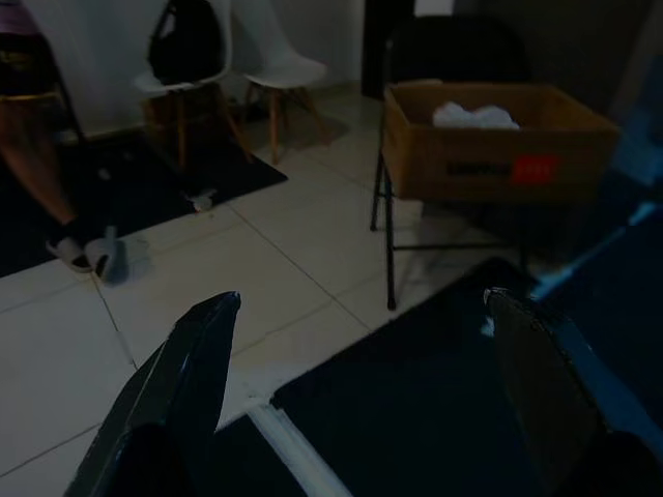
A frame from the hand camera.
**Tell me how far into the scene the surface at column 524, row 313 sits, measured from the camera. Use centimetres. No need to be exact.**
9 centimetres.

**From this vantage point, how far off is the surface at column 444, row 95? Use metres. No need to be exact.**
1.14 metres.

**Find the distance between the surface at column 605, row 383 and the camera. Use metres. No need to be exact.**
0.07 metres.

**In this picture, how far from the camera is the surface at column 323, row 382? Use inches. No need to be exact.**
41 inches.

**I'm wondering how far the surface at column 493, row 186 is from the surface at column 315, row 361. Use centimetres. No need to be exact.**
61 centimetres.

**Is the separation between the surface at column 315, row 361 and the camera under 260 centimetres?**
Yes.

